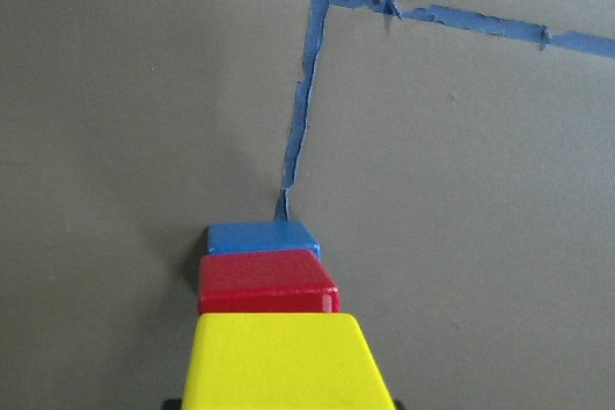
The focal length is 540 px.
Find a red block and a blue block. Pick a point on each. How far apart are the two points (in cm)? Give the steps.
Red block: pixel (288, 280), depth ~ 19.7 cm
Blue block: pixel (219, 234), depth ~ 26.1 cm
Gap across the image ~ 2.9 cm
Depth gap = 26.1 - 19.7 = 6.4 cm
Total distance = sqrt(gap across the image**2 + depth gap**2) = sqrt(2.9**2 + 6.4**2) = 7.0 cm
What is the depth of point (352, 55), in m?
0.28
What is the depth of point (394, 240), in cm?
29.3
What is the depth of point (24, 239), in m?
0.28
